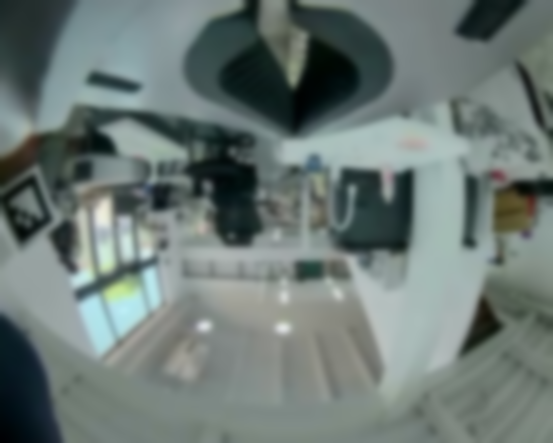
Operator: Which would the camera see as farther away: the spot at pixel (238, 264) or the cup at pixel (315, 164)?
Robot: The spot at pixel (238, 264).
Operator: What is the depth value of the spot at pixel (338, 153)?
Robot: 0.72 m.
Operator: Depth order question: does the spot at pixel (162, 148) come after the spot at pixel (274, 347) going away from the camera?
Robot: No.
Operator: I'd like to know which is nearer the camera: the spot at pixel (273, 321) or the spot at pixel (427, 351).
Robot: The spot at pixel (427, 351).
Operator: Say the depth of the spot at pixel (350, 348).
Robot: 4.96 m.
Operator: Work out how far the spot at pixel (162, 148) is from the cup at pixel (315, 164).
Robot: 0.69 m.
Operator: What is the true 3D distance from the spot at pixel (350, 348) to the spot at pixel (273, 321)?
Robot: 3.02 m.
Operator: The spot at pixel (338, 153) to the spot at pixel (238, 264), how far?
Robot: 6.03 m.
